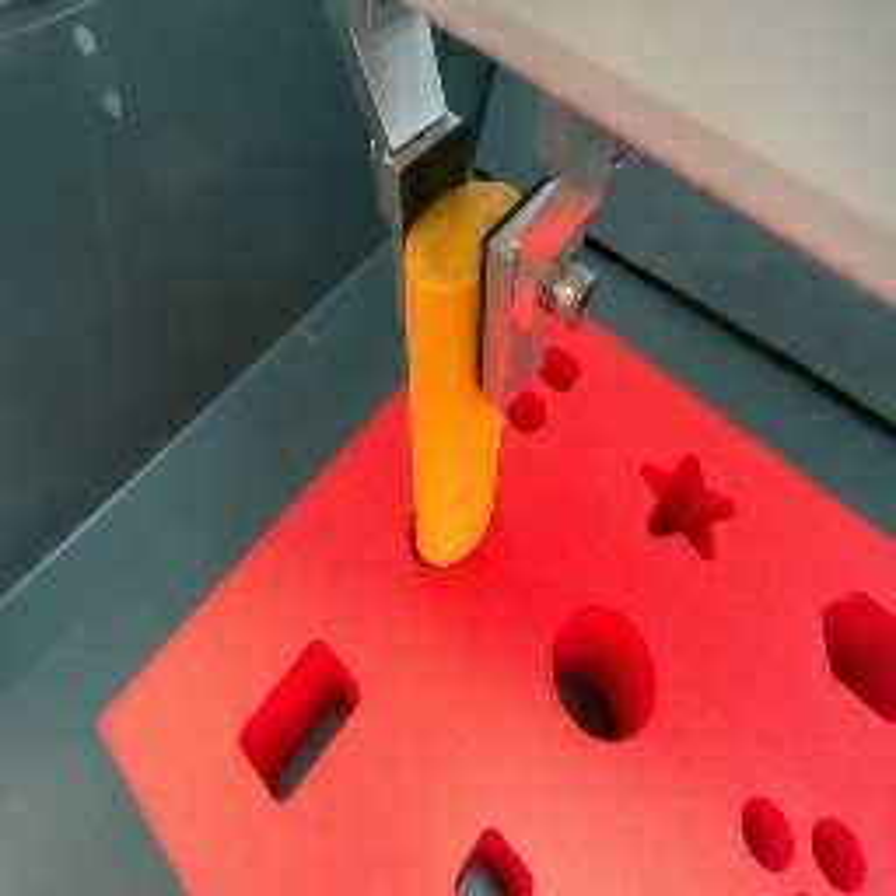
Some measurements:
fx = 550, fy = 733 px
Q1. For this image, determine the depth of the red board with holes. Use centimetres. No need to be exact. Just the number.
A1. 19

